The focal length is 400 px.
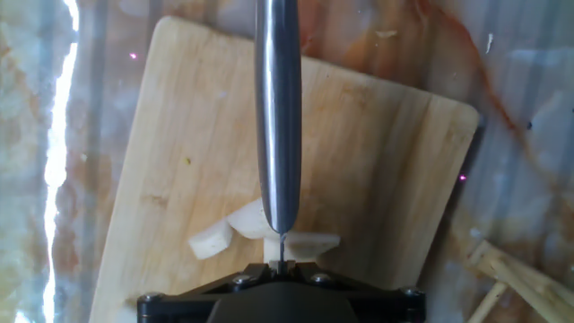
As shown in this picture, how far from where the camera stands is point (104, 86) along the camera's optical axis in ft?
1.002

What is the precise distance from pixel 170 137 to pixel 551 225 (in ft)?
0.972

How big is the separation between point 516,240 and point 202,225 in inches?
9.55

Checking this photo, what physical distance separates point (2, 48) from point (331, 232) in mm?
281

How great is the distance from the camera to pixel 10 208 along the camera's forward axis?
32.5 centimetres

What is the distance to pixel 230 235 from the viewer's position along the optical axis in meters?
0.292

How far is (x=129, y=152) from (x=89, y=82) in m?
0.063

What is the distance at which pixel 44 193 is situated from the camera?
1.055 ft

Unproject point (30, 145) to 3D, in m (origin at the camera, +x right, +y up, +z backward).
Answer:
(-0.201, 0.009, -0.315)

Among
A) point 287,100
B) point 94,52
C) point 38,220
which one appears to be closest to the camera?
point 287,100

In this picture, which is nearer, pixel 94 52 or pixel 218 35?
pixel 218 35

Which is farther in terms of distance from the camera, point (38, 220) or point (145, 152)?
point (38, 220)

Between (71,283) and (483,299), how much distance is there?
0.334 m

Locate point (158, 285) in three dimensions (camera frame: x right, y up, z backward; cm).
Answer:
(-10.0, -9.8, -31.2)

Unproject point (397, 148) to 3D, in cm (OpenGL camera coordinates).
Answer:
(7.7, 0.7, -29.0)

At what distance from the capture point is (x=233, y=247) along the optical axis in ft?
0.999

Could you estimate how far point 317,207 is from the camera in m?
0.300

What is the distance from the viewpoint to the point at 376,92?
28.4cm

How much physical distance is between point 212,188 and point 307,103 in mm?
94

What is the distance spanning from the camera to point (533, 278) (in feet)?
1.007

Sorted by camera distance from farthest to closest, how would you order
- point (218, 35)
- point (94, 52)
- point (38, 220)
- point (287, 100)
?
point (38, 220)
point (94, 52)
point (218, 35)
point (287, 100)

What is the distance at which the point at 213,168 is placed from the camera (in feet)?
0.972

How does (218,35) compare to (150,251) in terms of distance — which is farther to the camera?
(150,251)
